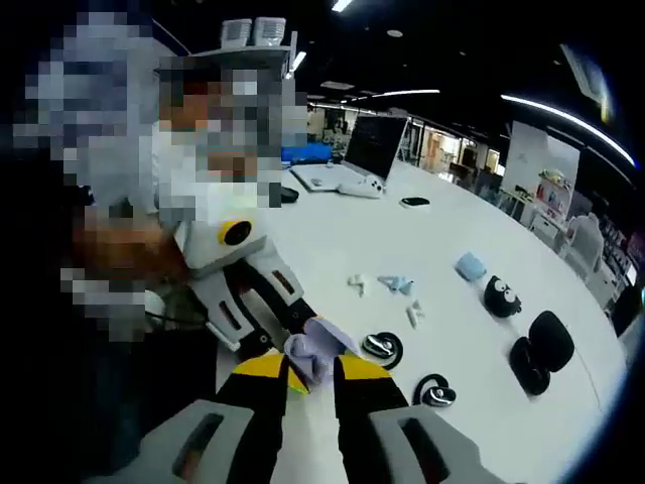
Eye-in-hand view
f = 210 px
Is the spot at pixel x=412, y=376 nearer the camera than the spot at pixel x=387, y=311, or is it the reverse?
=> The spot at pixel x=412, y=376
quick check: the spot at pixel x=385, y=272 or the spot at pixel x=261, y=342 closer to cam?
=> The spot at pixel x=261, y=342
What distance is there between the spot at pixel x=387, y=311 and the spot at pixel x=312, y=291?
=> 0.094 m
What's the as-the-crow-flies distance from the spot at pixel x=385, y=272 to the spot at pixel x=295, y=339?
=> 0.189 m
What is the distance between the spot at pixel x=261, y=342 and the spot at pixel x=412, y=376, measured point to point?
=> 0.145 m
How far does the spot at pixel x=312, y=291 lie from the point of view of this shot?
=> 0.258 m
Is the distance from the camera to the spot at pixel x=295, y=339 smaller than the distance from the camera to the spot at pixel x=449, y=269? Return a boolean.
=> True
